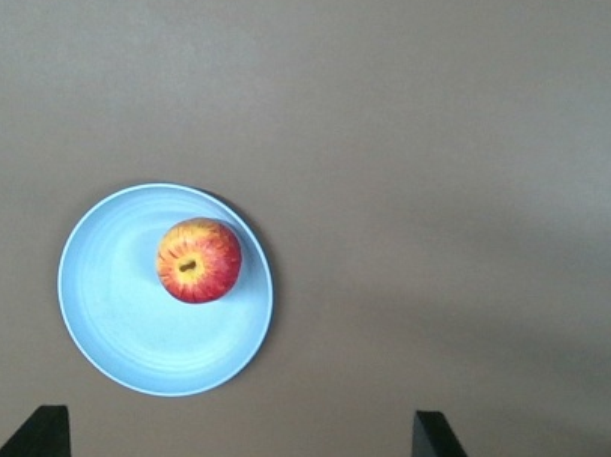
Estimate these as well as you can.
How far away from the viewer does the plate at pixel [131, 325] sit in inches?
21.8

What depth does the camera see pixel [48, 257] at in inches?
21.8

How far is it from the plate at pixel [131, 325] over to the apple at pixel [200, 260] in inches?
5.0

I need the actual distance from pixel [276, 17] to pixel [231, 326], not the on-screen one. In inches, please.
11.2

